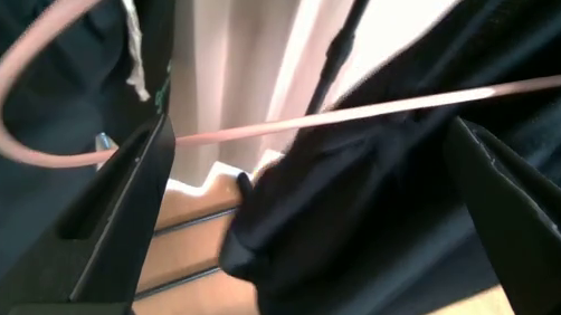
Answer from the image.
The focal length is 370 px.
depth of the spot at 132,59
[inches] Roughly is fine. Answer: Roughly 15 in from the viewpoint.
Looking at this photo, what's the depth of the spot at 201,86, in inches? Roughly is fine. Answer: Close to 33 in.
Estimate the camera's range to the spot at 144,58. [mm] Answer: Looks like 398 mm.
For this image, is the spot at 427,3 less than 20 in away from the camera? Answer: No.
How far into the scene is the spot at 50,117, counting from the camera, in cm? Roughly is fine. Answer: Roughly 31 cm from the viewpoint.
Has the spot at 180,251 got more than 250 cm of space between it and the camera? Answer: No.
